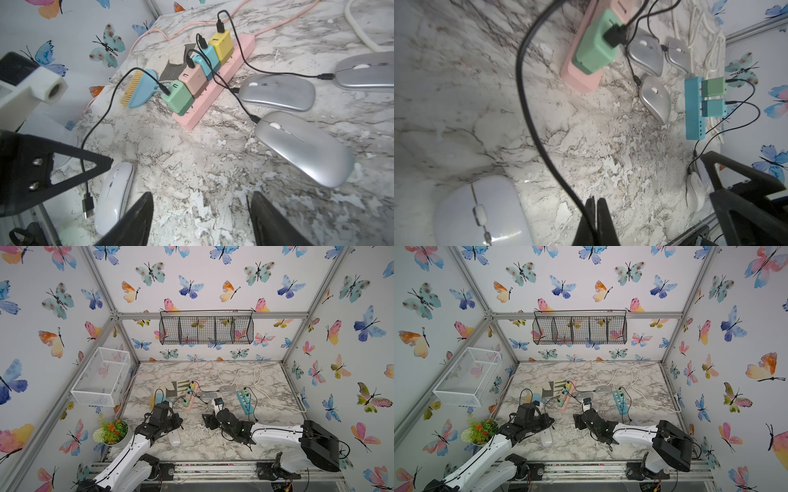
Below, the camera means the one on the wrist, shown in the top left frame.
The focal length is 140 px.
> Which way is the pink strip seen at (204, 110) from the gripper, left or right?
right
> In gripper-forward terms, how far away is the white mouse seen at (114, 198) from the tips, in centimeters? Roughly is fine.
9 centimeters
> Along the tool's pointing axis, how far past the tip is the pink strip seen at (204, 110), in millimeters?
187 millimeters
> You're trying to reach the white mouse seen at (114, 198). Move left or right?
left
